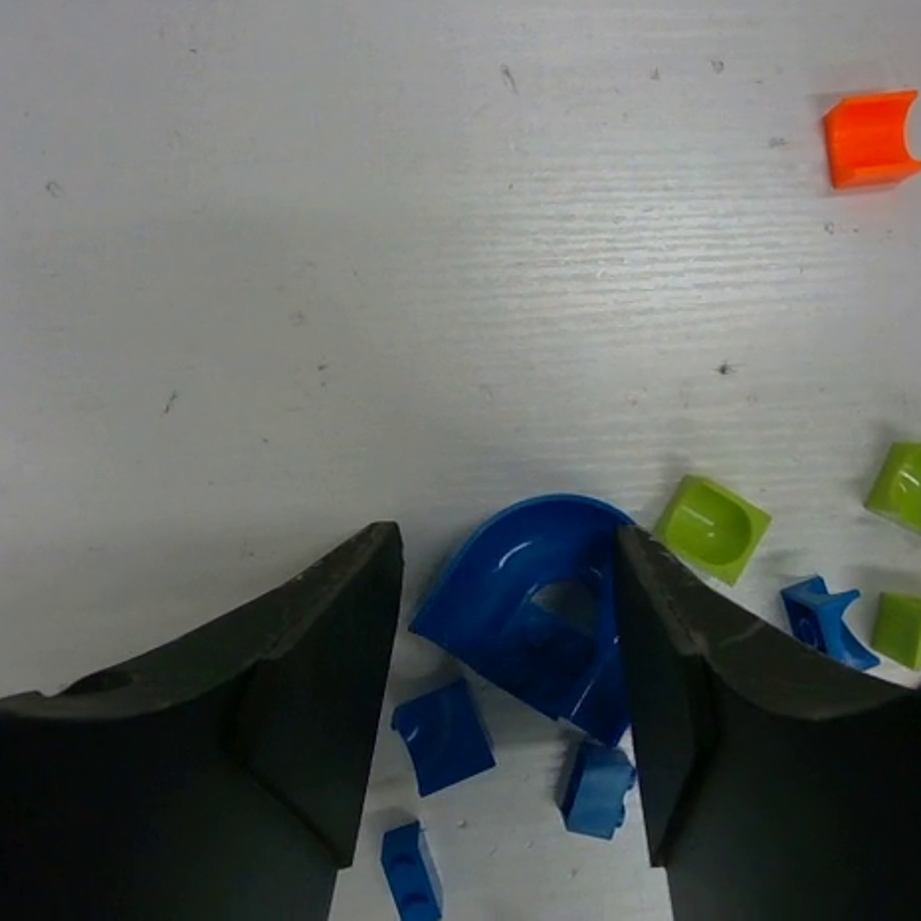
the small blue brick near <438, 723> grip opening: 0.016 meters
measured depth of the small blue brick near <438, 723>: 0.151 meters
